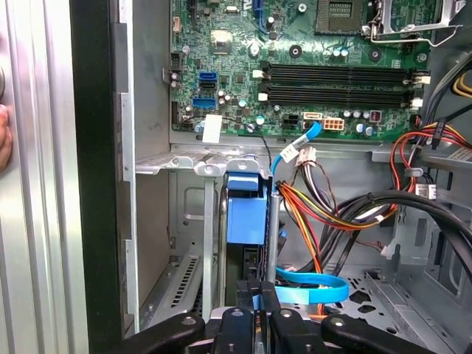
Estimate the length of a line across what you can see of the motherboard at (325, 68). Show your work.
Actual size ≈ 23.8 cm
Edge pixels: (170, 63), (428, 72)
Apparent size = √((428 - 170)² + (72 - 63)²) = 258 px
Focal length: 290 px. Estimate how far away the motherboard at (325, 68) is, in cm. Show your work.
Depth = focal length × actual size / apparent size = 290 × 23.8 / 258 = 26.8 cm
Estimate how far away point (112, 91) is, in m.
0.14
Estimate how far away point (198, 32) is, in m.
0.28
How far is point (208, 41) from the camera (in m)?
0.28
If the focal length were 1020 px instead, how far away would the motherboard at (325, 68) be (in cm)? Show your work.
Depth = focal length × actual size / apparent size = 1020 × 23.8 / 258 = 94.1 cm
